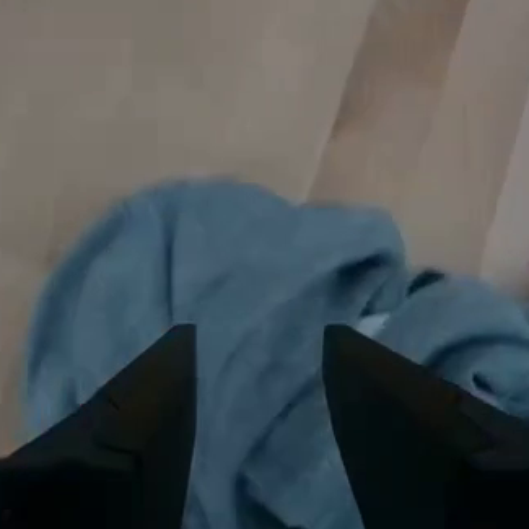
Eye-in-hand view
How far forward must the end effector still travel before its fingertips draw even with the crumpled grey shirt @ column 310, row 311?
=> The crumpled grey shirt @ column 310, row 311: 3 inches.
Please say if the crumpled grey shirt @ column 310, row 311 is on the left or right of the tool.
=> It's right for the crumpled grey shirt @ column 310, row 311.
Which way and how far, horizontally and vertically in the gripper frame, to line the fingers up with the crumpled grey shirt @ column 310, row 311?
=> It's 1 inch to the right and 1 inch down.
